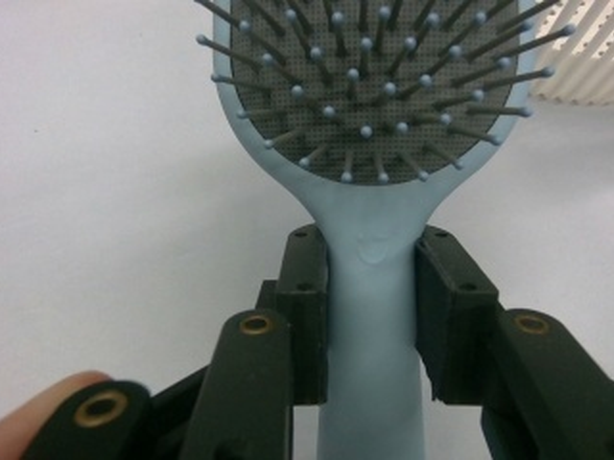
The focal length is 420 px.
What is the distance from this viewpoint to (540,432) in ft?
0.166

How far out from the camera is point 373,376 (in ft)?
0.290

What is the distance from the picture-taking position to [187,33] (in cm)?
21.9

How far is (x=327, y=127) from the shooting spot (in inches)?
3.34

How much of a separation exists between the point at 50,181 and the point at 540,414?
0.199 m

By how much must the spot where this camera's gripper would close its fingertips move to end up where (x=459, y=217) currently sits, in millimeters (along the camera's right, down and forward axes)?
(49, -13, 62)

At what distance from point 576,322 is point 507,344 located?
12.0cm

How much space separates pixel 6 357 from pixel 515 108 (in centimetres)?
18.2

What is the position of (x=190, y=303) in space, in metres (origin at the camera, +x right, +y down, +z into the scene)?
(-0.044, 0.028, 0.163)

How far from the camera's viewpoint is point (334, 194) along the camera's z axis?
88mm

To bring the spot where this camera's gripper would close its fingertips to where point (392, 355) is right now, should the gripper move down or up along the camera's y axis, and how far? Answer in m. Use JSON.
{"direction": "down", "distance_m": 0.020}

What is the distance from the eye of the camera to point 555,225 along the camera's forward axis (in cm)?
17.3

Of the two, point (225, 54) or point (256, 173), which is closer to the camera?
point (225, 54)

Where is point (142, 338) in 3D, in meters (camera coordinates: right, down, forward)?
(-0.061, 0.040, 0.159)

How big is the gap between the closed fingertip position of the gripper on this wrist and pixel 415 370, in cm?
3.3

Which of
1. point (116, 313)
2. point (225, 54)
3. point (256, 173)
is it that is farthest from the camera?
point (256, 173)

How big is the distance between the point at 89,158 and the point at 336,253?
0.146m

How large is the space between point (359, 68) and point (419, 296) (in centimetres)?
4.9

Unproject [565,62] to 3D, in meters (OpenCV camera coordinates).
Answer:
(0.106, -0.069, 0.163)

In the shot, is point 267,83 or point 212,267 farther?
point 212,267

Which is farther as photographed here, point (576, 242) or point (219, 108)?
point (219, 108)

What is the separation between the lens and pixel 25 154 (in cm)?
19.1

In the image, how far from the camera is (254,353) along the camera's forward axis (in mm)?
64

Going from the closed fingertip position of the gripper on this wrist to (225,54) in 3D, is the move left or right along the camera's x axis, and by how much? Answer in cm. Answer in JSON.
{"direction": "left", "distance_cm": 3.2}

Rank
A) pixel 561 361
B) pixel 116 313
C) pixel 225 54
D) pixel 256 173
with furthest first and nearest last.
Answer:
pixel 256 173 → pixel 116 313 → pixel 225 54 → pixel 561 361

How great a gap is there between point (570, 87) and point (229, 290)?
16.9 cm

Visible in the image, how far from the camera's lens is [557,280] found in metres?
0.164
